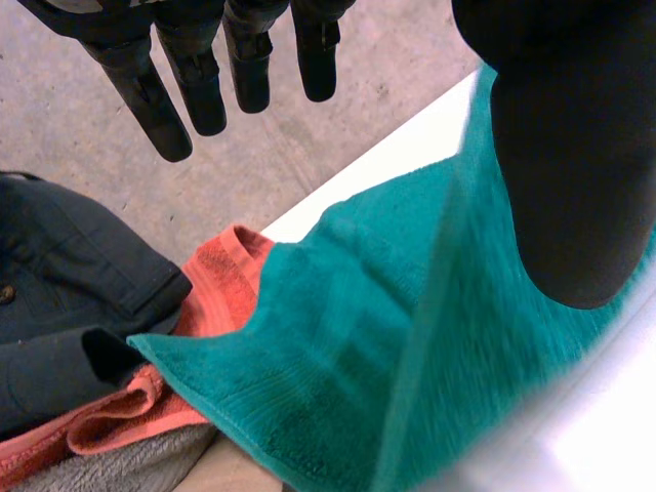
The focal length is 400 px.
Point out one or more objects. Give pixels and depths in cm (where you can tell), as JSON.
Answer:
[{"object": "towel", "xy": [338, 347], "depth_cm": 27.7}, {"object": "grey cloth", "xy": [123, 465]}]

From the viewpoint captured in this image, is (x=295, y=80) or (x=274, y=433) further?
(x=295, y=80)

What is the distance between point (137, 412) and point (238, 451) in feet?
0.18

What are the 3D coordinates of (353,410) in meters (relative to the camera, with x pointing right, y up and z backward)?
(0.014, -0.093, -0.232)

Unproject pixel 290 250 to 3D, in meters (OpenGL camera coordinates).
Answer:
(-0.035, -0.001, -0.373)

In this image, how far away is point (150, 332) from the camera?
304 mm

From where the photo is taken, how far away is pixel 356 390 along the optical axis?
24.3 centimetres

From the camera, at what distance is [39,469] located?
0.641 ft

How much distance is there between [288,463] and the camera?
198mm

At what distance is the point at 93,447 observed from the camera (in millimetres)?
200

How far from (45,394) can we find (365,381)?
167 mm

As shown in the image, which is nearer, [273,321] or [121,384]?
[121,384]

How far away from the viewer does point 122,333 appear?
29.0 centimetres

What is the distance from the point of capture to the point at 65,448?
0.20m

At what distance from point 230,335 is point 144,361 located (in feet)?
0.26

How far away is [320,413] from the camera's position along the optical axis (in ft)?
0.75

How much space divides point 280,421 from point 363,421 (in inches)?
1.83
